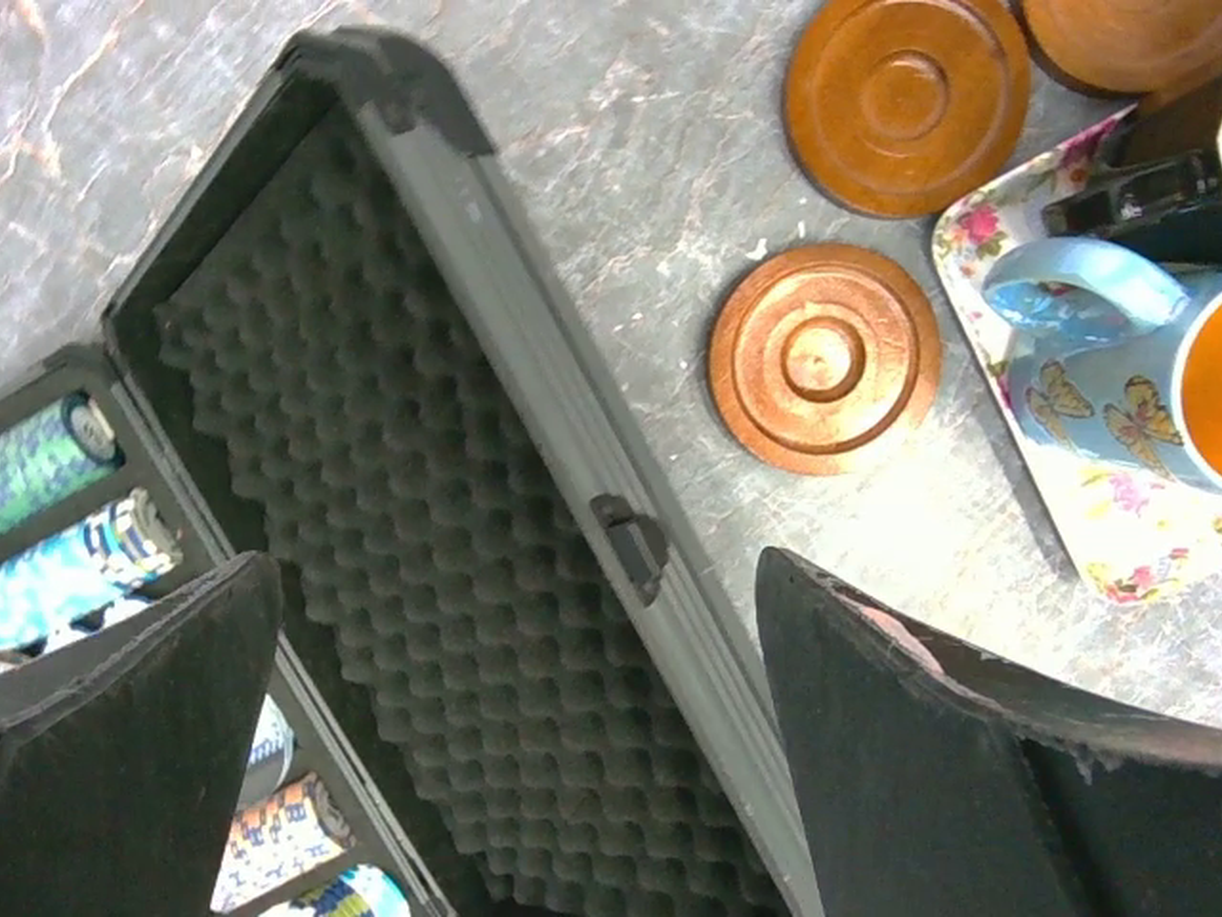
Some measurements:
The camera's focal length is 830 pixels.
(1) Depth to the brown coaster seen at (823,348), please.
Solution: 39.4 centimeters.
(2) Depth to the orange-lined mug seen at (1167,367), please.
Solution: 28.2 centimeters.
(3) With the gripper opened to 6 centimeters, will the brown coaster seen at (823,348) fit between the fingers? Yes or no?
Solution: No.
